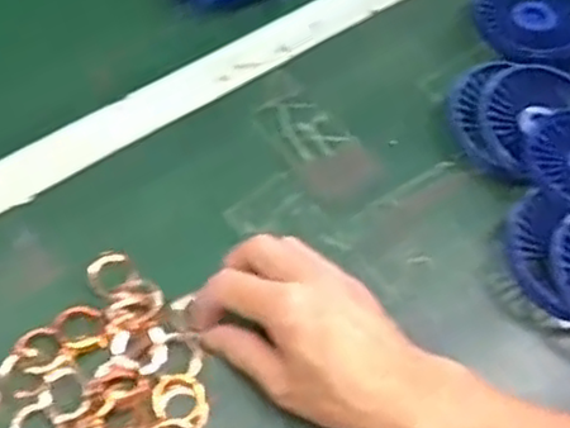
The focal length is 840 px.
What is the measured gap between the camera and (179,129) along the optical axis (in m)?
0.561

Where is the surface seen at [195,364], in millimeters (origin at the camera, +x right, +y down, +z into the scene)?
(-50, 85, 473)

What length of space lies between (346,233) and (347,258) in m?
0.017

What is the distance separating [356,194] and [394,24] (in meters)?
0.171

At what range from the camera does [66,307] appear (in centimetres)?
48.9

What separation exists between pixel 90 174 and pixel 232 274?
5.66 inches

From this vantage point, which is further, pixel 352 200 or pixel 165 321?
pixel 352 200

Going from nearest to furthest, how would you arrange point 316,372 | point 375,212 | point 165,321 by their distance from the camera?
point 316,372 → point 165,321 → point 375,212

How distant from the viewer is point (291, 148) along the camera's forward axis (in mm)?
558

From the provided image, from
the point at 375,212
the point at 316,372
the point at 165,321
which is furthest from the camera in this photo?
the point at 375,212

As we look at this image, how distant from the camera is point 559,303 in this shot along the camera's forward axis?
49.2cm

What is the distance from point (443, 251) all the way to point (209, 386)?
0.170 m

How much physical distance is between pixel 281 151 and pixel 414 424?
21.4cm

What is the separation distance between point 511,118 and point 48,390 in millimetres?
338

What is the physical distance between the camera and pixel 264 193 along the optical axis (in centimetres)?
54.0

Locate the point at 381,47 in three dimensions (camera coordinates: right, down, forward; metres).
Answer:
(0.075, -0.130, 0.648)

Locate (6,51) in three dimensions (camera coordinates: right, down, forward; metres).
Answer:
(-0.282, -0.165, 0.846)

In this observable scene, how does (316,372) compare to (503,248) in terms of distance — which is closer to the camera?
(316,372)

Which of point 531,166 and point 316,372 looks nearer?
point 316,372

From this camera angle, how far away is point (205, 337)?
47.5 cm

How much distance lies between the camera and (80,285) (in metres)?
0.496

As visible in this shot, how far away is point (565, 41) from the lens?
57.9 centimetres

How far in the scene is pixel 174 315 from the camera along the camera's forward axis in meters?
0.485
